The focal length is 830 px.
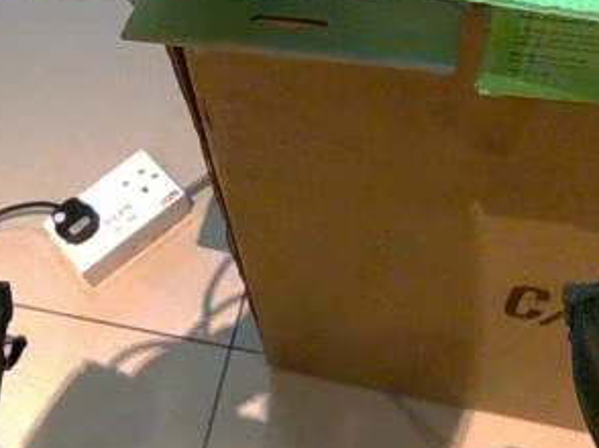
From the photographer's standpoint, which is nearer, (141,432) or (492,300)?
(492,300)

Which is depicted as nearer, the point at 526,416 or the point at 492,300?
the point at 492,300

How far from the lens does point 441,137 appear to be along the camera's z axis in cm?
39.1

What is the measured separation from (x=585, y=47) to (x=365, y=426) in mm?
542

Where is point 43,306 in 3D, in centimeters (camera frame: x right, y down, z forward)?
(-25.8, 8.4, 80.9)

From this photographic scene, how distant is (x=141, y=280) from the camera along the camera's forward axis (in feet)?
2.671

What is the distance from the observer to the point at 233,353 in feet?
2.545

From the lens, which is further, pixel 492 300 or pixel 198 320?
pixel 198 320

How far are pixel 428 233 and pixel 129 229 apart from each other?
0.422 m

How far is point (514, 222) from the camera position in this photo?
44.5 centimetres

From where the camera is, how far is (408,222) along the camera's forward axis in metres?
0.470

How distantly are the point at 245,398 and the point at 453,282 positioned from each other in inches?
11.86

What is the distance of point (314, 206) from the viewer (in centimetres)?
47.8

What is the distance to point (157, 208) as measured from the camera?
32.48 inches

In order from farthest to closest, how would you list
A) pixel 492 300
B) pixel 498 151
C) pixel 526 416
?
pixel 526 416, pixel 492 300, pixel 498 151

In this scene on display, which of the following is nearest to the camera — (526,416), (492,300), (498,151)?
(498,151)

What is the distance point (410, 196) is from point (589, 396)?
34.4 cm

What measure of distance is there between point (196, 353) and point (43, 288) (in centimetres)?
17.6

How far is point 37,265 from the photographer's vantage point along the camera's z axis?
2.720 feet

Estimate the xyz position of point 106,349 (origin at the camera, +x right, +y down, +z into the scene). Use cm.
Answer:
(-18.8, 12.2, 78.6)

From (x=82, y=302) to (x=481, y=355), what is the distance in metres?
0.396

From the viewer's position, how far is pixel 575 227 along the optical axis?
0.433 m

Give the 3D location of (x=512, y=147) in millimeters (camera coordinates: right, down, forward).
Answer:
(97, -35, 384)
